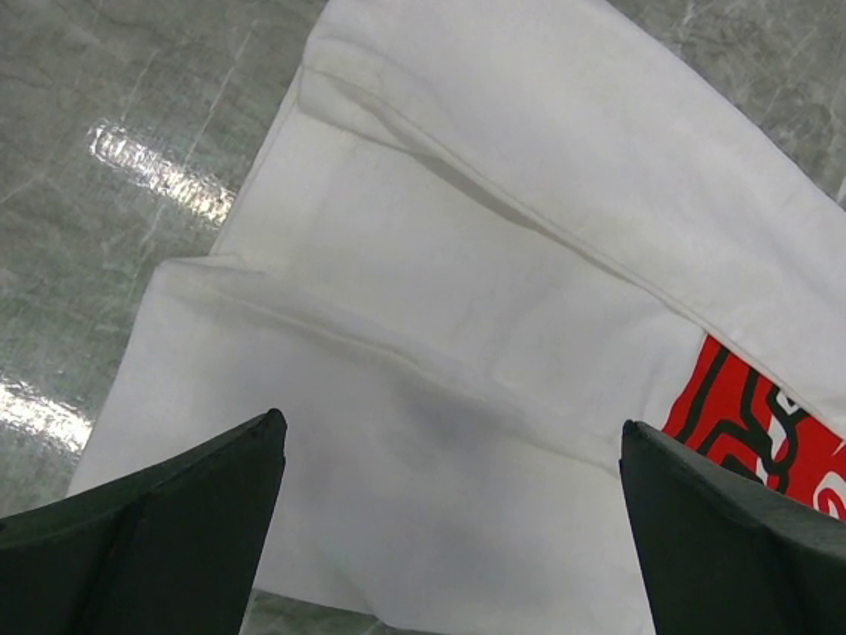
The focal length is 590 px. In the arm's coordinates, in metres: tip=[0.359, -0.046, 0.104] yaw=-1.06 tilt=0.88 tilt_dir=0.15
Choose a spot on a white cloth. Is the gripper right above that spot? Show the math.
White cloth: pixel (501, 216)
Where the gripper would land: (370, 388)
Gap right in the picture ≈ 0.054 m
Gap up in the picture ≈ 0.072 m
Picture right, in the arm's axes = (cos(yaw), sin(yaw)) = (cos(-1.06), sin(-1.06)) = (0.489, -0.872)
Picture up, in the arm's axes = (-sin(yaw), cos(yaw)) = (0.872, 0.489)
Move = gap right × picture right + gap up × picture up = 0.054 × (0.489, -0.872) + 0.072 × (0.872, 0.489) = (0.089, -0.012) m
New position = tip + move = (0.359, -0.046) + (0.089, -0.012) = (0.448, -0.058) m
Length of the move = √(0.089² + (-0.012)²) = 0.090 m
Lined up (within 0.02 m)? 0.090 ≥ 0.02, so no
